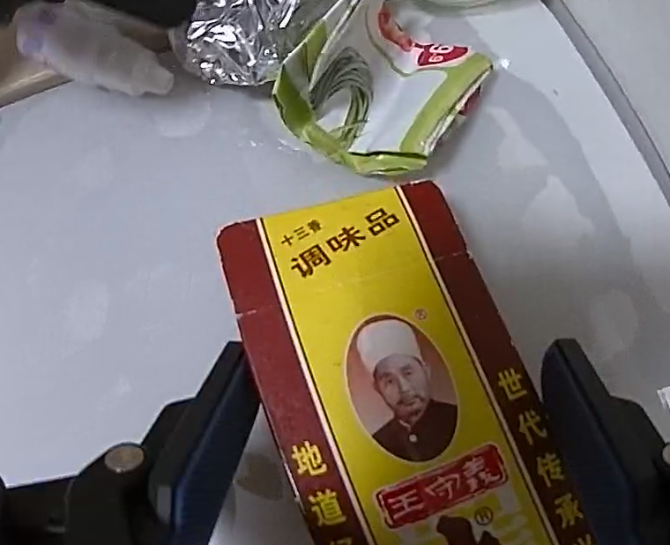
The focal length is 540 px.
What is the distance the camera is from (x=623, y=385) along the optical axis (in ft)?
0.442

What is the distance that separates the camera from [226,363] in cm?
11.4

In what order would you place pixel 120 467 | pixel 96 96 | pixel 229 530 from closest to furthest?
pixel 120 467 → pixel 229 530 → pixel 96 96

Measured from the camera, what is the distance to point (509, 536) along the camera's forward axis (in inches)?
3.79

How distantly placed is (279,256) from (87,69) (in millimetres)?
108

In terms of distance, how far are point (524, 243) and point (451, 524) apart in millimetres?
87

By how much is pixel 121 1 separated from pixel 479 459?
0.510 ft

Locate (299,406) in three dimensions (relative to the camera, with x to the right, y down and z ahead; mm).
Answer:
(-8, 28, 110)

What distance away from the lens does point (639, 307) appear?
142mm

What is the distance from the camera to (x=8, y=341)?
0.505 ft

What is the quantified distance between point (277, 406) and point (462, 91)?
105 mm

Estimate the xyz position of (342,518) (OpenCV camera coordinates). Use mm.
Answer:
(0, 49, 100)

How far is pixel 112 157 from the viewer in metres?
0.177

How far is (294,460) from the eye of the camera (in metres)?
0.106

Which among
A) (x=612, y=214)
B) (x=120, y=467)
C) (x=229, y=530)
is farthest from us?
(x=612, y=214)

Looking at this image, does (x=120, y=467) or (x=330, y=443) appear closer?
(x=120, y=467)

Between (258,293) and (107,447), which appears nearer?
(258,293)

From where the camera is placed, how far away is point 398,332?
0.115 m

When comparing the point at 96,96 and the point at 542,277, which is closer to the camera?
the point at 542,277

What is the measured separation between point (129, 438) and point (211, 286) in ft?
0.169

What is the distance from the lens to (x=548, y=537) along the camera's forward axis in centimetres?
9.5

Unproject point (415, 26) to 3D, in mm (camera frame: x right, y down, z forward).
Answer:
(29, -92, 187)

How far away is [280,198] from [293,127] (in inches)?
0.89
